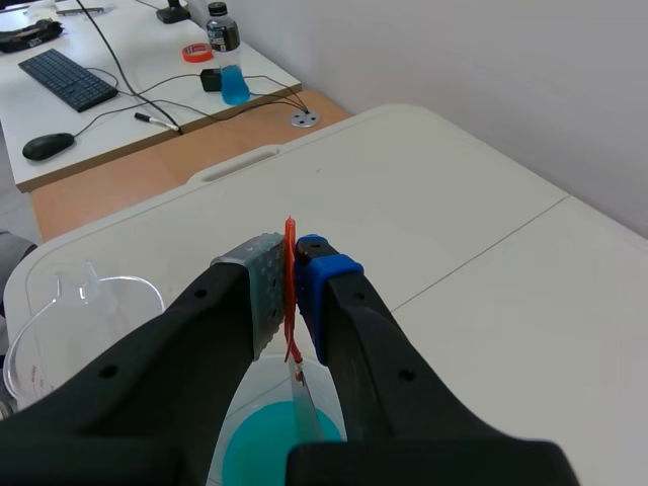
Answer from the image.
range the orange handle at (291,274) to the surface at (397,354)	59 millimeters
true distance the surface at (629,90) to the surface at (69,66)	1322 millimeters
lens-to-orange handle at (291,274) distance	123 millimeters
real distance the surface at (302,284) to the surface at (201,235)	321 millimeters
